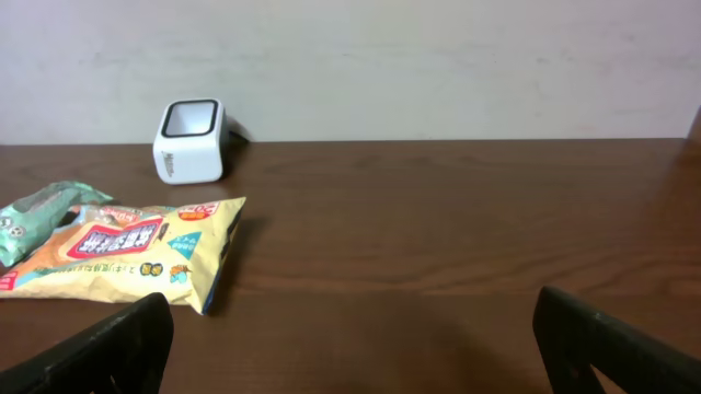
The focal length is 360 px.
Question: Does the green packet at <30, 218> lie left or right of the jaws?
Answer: Going by the photo, left.

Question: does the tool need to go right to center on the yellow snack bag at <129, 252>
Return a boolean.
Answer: false

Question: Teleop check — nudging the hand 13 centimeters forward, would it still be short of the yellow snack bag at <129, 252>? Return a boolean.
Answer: true

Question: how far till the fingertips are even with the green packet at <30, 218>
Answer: 9.7 inches forward.

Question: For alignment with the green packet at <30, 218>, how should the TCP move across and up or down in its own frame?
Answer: It's 12.9 inches left and 4.0 inches down.

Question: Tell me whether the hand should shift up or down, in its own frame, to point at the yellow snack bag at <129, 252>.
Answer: It's down in the gripper's frame.

